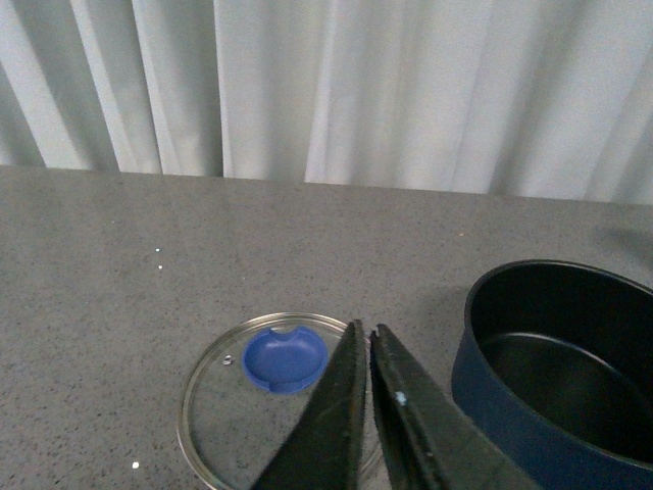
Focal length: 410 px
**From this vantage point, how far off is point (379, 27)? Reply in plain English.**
The distance from the camera to point (379, 27) is 0.510 m.

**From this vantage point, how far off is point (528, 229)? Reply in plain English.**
The distance from the camera to point (528, 229) is 0.540 m.

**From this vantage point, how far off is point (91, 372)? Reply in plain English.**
The distance from the camera to point (91, 372) is 0.336 m.

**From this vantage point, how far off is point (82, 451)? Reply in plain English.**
The distance from the camera to point (82, 451) is 0.280 m.

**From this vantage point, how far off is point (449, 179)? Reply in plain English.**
The distance from the camera to point (449, 179) is 0.607 m.

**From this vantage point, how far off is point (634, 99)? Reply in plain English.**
The distance from the camera to point (634, 99) is 0.531 m.

